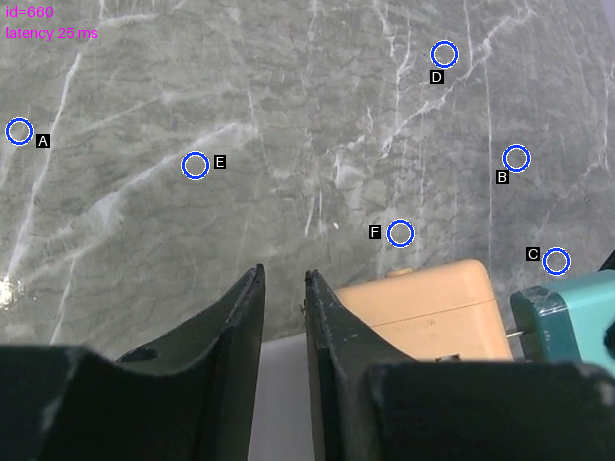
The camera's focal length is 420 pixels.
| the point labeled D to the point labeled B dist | 11.2 cm |
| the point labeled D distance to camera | 35.7 cm |
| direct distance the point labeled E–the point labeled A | 7.3 cm |
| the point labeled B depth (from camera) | 37.6 cm |
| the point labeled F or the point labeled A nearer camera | The point labeled A |
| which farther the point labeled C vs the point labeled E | The point labeled C |
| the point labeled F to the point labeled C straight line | 18.5 cm |
